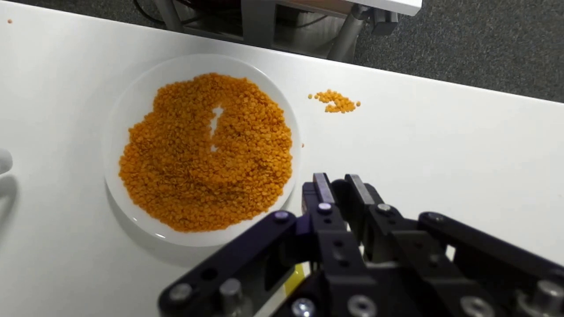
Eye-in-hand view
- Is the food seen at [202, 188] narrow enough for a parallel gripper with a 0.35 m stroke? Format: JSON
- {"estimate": true}
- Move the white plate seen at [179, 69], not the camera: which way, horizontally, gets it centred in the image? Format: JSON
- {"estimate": "right"}
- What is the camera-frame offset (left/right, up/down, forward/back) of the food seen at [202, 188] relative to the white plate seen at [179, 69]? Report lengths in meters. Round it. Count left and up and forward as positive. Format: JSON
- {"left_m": -0.03, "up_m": -0.11, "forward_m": -0.02}
